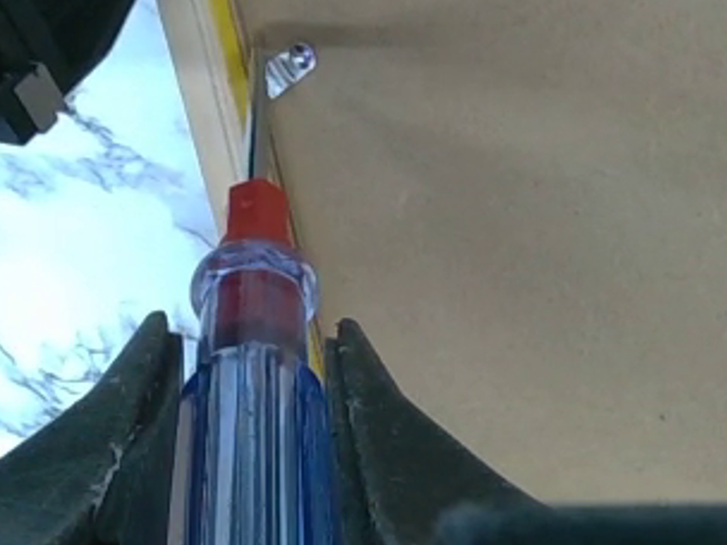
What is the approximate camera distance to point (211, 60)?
222mm

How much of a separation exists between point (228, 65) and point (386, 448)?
149 mm

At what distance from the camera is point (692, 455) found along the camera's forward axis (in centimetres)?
21.7

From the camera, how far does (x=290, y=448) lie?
113mm

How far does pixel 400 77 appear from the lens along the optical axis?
20.7 cm

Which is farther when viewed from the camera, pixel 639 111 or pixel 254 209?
pixel 639 111

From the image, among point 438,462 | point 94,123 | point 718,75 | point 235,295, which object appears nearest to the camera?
point 438,462

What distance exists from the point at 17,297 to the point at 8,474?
0.239 metres

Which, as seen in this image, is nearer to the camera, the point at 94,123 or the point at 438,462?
the point at 438,462

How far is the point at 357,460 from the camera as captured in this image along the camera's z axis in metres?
0.090

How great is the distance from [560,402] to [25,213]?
0.566 feet

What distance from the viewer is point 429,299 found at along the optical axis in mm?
229

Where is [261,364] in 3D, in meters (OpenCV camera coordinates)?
(-0.013, 0.012, 0.123)

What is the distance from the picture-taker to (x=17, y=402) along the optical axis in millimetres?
329

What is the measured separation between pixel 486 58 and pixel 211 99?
7.0 cm

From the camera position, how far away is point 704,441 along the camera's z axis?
0.214m

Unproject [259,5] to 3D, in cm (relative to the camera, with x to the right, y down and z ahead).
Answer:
(-2.4, -6.2, 21.4)

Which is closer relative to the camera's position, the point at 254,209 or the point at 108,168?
the point at 254,209

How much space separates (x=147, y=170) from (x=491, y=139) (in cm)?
10.5

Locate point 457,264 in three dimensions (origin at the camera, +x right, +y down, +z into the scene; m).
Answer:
(0.022, -0.002, 0.221)

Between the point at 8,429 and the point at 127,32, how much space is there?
167 millimetres

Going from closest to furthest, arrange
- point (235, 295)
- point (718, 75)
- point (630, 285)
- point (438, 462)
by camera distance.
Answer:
point (438, 462) → point (235, 295) → point (718, 75) → point (630, 285)

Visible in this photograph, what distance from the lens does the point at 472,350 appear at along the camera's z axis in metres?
0.230
